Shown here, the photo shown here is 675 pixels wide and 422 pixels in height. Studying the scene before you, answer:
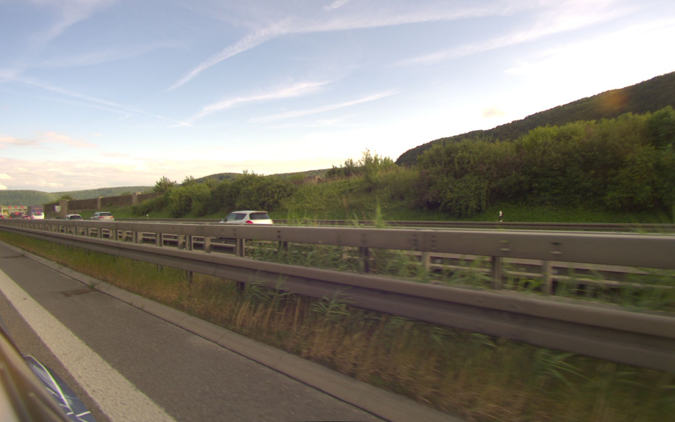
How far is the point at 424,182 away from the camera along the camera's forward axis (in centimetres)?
2530

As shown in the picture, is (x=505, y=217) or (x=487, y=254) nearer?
(x=487, y=254)

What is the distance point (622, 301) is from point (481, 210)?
2256 centimetres

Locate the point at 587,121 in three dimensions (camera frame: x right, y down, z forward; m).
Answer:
(19.69, -6.58, 26.99)

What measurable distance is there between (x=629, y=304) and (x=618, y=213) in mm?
21700

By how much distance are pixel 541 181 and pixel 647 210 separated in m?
5.09

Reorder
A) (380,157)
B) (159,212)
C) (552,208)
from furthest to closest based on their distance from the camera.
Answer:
(159,212)
(380,157)
(552,208)

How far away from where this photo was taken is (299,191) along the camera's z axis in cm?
4084

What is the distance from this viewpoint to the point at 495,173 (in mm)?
23021

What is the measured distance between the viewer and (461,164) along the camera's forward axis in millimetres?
26903

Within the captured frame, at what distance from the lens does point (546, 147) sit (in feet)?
71.3

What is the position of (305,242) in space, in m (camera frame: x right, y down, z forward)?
(-0.31, 0.36, 4.05)

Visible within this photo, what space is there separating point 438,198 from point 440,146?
5.03 m

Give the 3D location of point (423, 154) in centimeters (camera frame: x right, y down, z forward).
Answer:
(876, -513, 3375)

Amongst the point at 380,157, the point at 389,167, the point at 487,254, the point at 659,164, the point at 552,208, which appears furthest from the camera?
the point at 389,167

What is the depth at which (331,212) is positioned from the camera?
108 ft

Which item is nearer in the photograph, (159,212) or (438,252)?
(438,252)

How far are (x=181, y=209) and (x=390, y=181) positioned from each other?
3453 cm

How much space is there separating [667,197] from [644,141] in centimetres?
389

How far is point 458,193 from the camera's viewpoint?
2418 cm

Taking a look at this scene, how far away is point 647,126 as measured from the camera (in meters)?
19.6

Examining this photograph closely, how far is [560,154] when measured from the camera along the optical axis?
823 inches

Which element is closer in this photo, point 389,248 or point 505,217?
point 389,248
